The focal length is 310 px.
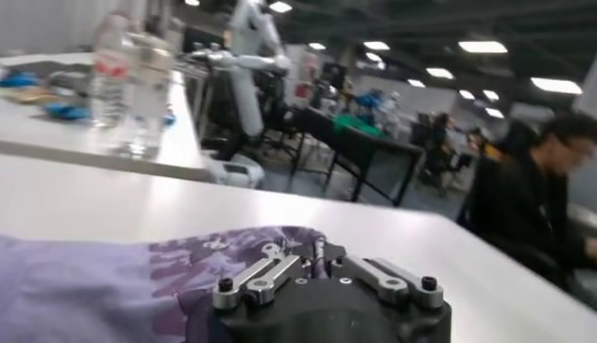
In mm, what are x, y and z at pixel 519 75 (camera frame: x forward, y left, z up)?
(5361, -3877, 1768)

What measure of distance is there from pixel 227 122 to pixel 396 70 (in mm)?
5384

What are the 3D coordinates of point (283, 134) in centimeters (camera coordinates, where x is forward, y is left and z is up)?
(423.0, 21.7, 57.2)

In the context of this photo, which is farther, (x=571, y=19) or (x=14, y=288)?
(x=571, y=19)

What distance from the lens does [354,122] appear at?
109.97 inches

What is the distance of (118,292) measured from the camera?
232 mm

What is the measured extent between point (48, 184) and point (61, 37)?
4041 millimetres

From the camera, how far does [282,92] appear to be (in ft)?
12.977

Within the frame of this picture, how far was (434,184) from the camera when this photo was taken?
472.0 cm

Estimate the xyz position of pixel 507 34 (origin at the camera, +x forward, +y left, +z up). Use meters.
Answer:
(5.408, -3.713, 2.528)

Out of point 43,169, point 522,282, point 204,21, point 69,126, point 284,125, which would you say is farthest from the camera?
point 204,21

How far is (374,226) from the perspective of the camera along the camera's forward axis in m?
0.559

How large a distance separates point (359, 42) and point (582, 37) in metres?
4.184

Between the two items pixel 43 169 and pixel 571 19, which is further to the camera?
pixel 571 19

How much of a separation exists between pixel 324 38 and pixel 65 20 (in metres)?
5.939

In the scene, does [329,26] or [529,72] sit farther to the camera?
[329,26]

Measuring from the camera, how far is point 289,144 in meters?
4.461

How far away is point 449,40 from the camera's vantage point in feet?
20.328

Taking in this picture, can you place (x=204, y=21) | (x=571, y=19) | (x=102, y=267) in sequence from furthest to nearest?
(x=204, y=21) > (x=571, y=19) > (x=102, y=267)

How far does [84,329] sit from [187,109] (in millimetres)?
1000

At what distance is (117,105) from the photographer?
0.659 m

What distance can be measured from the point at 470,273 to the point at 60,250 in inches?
21.52

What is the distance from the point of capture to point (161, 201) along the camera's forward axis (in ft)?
1.380
